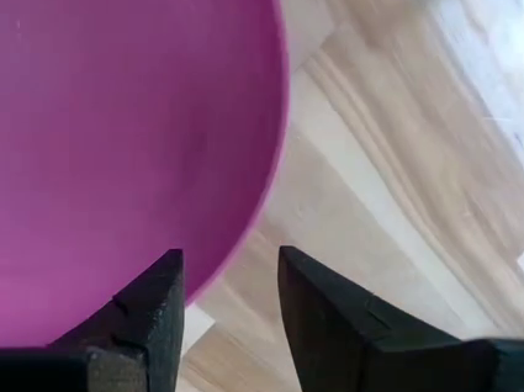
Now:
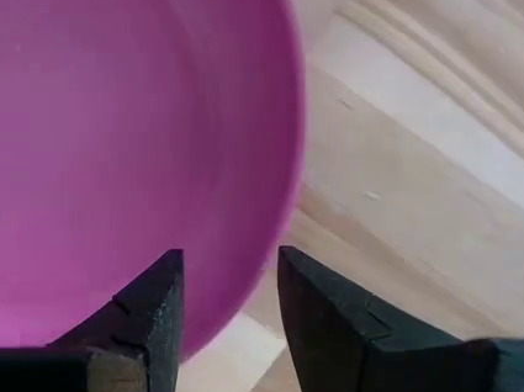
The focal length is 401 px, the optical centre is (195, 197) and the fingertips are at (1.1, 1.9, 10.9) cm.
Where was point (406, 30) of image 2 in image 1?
[345, 92]
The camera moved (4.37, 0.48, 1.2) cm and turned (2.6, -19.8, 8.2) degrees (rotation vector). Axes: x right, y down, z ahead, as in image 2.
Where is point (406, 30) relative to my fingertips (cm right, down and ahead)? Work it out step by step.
Same point in image 1: (345, 92)
Lens distortion: small
Corrected for the turn = (345, 92) rotated by (-2.6, 19.8, -8.2) degrees = (510, 55)
Disparity in x = 510 − 406 = 104 px
Pixels from centre = 510 − 195 = 315 px
Depth = (focal length × move right − pixels from centre × move ahead) / disparity = (401 × 4.37 − 315 × 1.2) / 104 = (1752.37 − 378) / 104 = 1374.37 / 104 = 13.2 cm
Right of the camera = (x − centre x) × depth / focal length = (406 − 195) × 13.2 / 401 = 6.9 cm
Down from the camera = (y − centre y) × depth / focal length = (30 − 197) × 13.2 / 401 = -5.5 cm
Offset = (right, down, depth) − fingertips = (6.9, -5.5, 13.2) − (1.1, 1.9, 10.9) = (5.8, -7.4, 2.3) cm
Between the fingers? no
